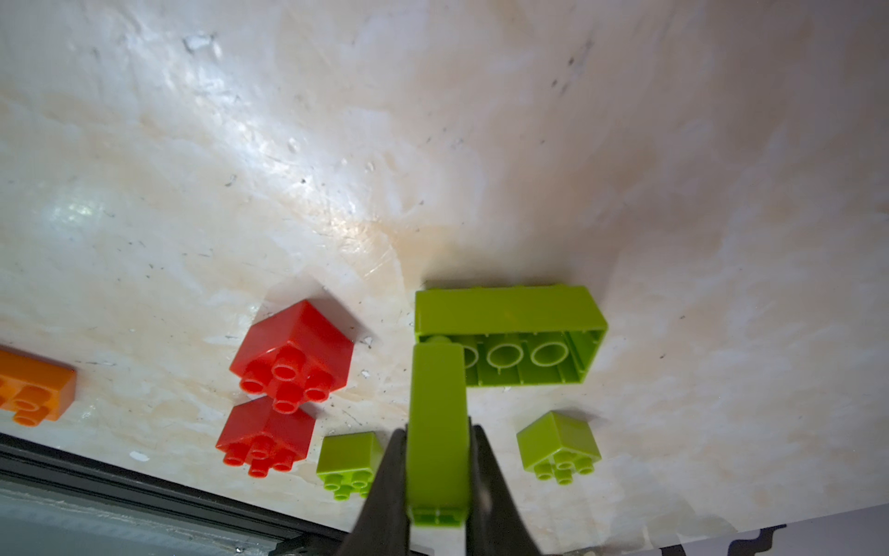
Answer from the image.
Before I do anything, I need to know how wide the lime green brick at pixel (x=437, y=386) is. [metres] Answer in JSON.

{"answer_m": 0.015}

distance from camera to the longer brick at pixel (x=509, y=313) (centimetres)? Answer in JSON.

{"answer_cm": 10.4}

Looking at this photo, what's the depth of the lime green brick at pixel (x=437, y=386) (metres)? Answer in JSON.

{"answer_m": 0.085}

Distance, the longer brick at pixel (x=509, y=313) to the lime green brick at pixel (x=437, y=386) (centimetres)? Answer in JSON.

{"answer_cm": 3.5}

